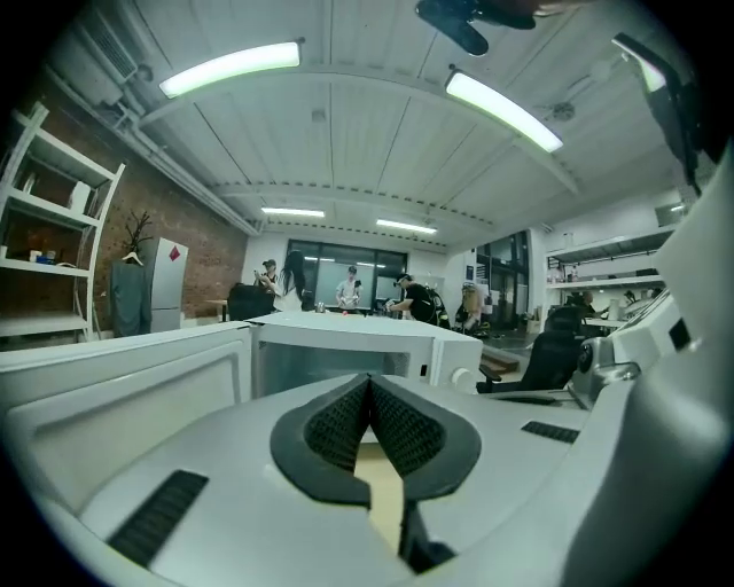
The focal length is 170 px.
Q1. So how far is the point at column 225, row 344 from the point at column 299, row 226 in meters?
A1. 4.7

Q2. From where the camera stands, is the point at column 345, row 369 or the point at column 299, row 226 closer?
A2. point at column 345, row 369

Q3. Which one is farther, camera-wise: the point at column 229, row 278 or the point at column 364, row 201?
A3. point at column 229, row 278

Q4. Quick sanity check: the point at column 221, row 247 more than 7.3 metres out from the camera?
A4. No.

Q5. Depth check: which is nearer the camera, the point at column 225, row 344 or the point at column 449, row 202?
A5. point at column 225, row 344

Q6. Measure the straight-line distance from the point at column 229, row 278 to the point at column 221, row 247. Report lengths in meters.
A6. 0.8

